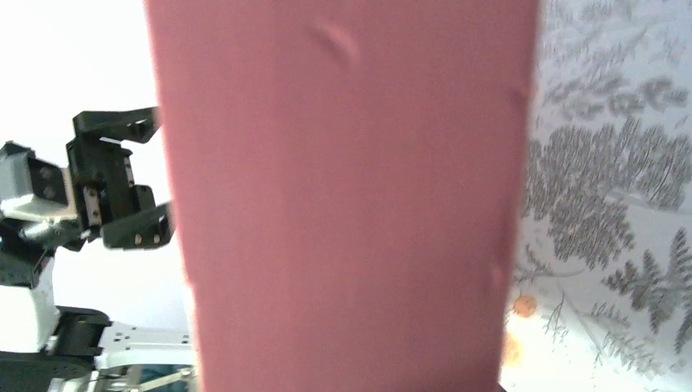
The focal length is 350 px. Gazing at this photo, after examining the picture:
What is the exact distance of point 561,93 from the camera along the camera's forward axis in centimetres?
29.3

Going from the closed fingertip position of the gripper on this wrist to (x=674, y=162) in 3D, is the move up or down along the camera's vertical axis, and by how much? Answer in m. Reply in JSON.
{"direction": "up", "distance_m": 0.057}

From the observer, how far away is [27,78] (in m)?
0.665

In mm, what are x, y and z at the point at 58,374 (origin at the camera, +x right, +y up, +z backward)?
(-453, -274, -544)

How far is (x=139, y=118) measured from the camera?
33.9 centimetres

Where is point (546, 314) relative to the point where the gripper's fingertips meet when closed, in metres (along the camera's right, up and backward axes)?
(0.148, -0.053, -0.167)

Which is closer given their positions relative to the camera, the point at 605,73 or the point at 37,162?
the point at 605,73

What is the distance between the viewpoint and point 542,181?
291mm

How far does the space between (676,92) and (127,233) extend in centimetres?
43.4

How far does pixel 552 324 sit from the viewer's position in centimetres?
25.6

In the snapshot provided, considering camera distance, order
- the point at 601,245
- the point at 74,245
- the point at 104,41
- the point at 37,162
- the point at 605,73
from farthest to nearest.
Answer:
the point at 104,41 → the point at 74,245 → the point at 37,162 → the point at 605,73 → the point at 601,245

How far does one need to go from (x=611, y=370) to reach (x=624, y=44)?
0.227 meters

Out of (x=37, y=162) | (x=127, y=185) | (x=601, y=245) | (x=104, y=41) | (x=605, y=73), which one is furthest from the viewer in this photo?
(x=104, y=41)

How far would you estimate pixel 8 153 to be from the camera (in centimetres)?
27.3

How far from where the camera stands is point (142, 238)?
33.7 centimetres

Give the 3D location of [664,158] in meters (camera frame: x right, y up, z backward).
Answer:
(0.198, 0.025, -0.217)

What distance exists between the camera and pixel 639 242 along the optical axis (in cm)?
21.9

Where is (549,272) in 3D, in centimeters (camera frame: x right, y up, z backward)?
(15.5, -5.6, -26.8)

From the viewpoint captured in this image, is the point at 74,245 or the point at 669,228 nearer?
the point at 669,228

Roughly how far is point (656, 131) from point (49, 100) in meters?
0.931

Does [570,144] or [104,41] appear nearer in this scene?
[570,144]

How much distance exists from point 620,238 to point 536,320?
85 mm

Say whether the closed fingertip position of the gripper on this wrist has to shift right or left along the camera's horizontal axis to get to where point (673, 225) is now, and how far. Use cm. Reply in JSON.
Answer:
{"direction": "right", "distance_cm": 19.1}

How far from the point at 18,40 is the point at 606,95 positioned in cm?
91.3

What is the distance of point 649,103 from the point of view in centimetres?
23.2

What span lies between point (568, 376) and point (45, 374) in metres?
0.705

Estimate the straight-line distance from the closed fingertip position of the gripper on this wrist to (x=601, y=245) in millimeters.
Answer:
224
